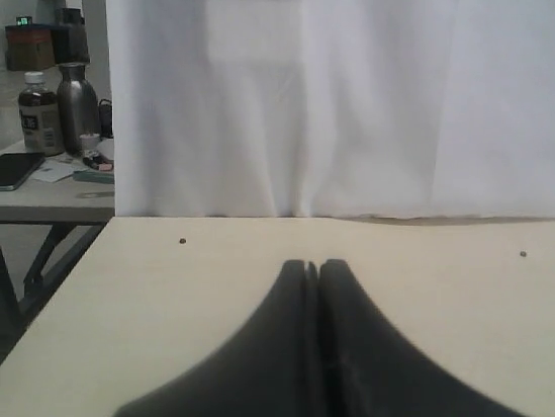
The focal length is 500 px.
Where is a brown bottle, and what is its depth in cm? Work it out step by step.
Position in the image: (36, 101)
Endpoints: (33, 72), (45, 155)
Apparent span = √((45 - 33)² + (155 - 72)²) = 84 px
Real span ≈ 16.2 cm
Distance from the camera = focal length × real span / apparent span = 500 × 16.2 / 84 = 96.4 cm
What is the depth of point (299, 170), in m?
0.689
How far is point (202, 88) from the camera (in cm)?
64.2
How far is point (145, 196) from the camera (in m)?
0.697
